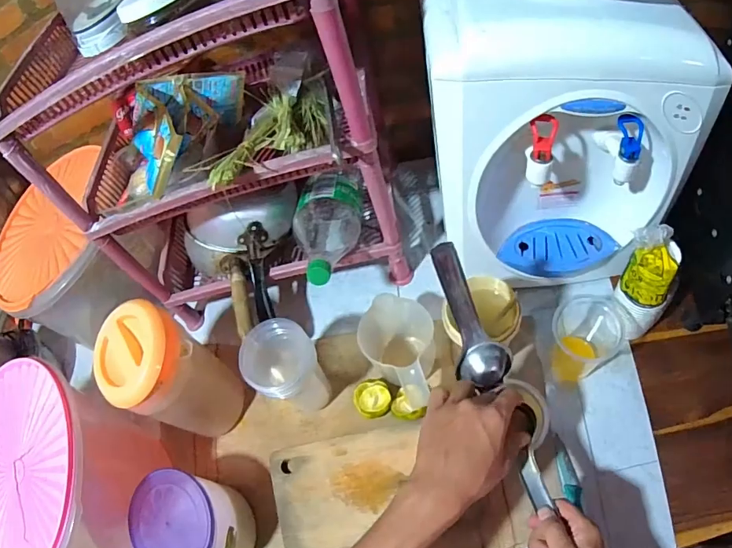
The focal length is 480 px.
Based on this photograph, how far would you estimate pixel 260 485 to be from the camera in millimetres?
627

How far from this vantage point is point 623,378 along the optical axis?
605mm

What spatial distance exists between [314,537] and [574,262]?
511 millimetres

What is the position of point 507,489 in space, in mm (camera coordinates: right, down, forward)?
(180, 283, 571)

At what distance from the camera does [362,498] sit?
59.2 centimetres

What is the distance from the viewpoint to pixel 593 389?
0.608 metres

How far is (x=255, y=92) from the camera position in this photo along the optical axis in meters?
0.632

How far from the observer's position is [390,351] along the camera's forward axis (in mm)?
718

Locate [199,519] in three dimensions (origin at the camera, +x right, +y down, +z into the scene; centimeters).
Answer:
(-21.3, 27.4, 49.7)

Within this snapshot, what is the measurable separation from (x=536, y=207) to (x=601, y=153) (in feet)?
0.426

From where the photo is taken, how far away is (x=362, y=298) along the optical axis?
772 mm

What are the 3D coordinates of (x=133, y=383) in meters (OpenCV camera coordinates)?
(-0.273, 0.109, 0.501)

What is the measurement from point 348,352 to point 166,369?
0.944 feet

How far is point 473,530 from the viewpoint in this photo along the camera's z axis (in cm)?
56.1

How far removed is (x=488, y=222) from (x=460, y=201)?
0.062m

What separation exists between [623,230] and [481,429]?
376 mm

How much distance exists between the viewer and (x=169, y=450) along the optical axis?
0.702m

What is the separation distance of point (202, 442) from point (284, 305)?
0.255m
